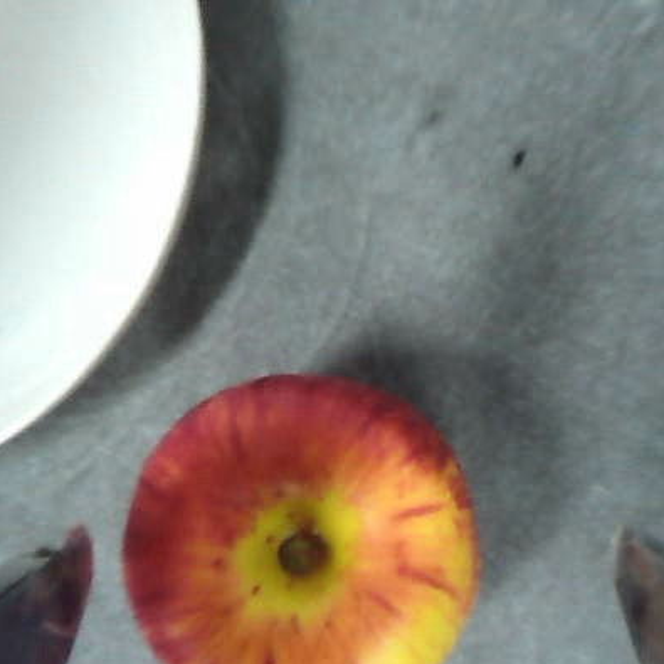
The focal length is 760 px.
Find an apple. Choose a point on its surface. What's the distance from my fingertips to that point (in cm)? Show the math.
Where the fingertips would meet: pixel (357, 547), depth ~ 13.4 cm
Apple: pixel (301, 550), depth ~ 13.8 cm
Ahead = object depth - fingertip depth = 13.8 - 13.4 = 0.4 cm
Right of the fingertips ~ -1.0 cm
Down from the fingertips ~ 0.1 cm
Distance = sqrt(ahead**2 + right**2 + down**2) = sqrt(0.4**2 + (-1.0)**2 + 0.1**2) = 1.1 cm
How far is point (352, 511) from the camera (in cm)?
13.4
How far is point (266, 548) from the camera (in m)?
0.141
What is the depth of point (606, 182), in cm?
19.0
